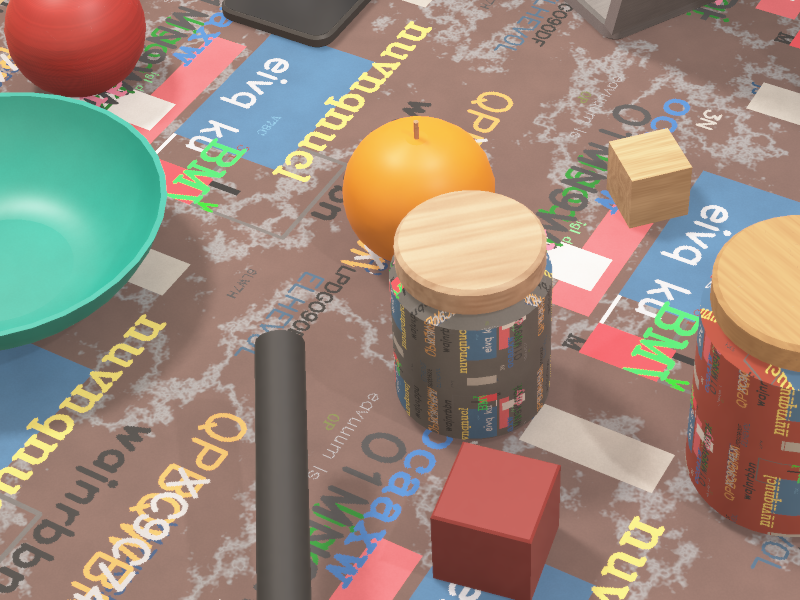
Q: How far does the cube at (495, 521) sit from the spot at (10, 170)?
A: 35.8 cm
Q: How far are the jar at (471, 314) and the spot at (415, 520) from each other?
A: 9.8 cm
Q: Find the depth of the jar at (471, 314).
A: 80.8 cm
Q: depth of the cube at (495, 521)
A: 77.9 cm
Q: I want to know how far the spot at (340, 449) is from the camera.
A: 86.6 cm
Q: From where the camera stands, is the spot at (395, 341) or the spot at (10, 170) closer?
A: the spot at (395, 341)
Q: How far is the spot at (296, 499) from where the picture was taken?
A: 77.2 cm
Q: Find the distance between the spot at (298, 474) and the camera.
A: 77.9 cm
